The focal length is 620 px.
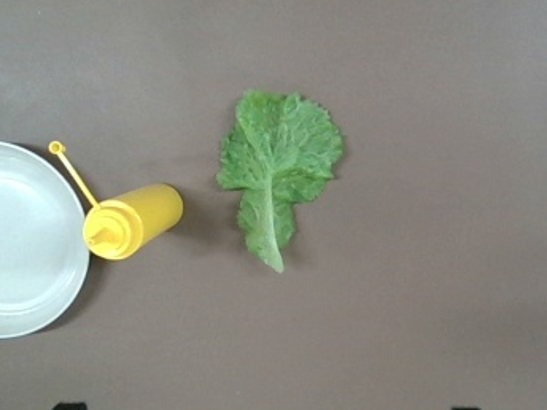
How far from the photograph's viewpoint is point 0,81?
62.9 cm

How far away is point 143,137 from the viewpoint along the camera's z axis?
62.2 centimetres

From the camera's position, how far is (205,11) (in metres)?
0.600

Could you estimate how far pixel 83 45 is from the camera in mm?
616

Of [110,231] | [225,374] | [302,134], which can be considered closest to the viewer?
[110,231]

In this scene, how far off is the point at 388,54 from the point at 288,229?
0.196 m

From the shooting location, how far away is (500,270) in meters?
0.603

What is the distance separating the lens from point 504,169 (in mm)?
590

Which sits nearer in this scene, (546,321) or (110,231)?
(110,231)

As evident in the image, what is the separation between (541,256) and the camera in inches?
23.48

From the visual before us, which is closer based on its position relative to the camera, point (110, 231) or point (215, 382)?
point (110, 231)

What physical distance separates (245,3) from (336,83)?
0.382 feet

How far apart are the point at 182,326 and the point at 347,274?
0.587ft

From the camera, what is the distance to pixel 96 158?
2.066 ft

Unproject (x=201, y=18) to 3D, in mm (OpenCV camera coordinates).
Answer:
(-69, -182, 602)

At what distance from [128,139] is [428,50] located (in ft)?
1.012

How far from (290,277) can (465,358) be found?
0.646ft

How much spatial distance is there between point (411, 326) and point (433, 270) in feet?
0.202

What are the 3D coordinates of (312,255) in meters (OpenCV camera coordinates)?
(0.040, 0.050, 0.620)

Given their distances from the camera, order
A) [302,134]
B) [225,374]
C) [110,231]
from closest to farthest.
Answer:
[110,231], [302,134], [225,374]

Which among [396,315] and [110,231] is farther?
[396,315]

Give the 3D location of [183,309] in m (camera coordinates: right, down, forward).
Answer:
(-0.091, 0.107, 0.641)

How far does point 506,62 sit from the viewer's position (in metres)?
0.577
